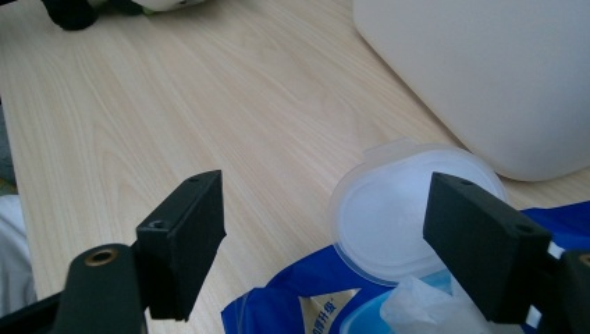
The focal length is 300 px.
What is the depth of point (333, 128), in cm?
24.7
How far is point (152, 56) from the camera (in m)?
0.33
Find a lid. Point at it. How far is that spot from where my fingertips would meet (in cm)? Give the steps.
Where the fingertips would meet: pixel (318, 184), depth: about 11.2 cm
Lid: pixel (380, 196), depth: about 15.7 cm
Ahead = object depth - fingertip depth = 15.7 - 11.2 = 4.5 cm
Right of the fingertips: about 3.6 cm
Down from the fingertips: about 0.9 cm
Straight-line distance = sqrt(ahead^2 + right^2 + down^2) = sqrt(4.5^2 + 3.6^2 + 0.9^2) = 5.8 cm
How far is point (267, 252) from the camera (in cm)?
19.0
